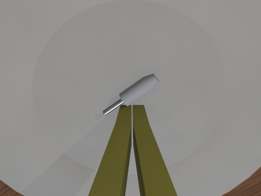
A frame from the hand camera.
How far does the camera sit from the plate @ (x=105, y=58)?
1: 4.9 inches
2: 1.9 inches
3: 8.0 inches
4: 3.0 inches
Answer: 1
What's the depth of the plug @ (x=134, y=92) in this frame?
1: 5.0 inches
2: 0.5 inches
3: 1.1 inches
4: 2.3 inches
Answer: 1
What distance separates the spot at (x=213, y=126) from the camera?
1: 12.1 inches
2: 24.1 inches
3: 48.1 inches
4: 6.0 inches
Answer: 4
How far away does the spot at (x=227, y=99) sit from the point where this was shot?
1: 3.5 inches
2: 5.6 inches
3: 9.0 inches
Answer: 2
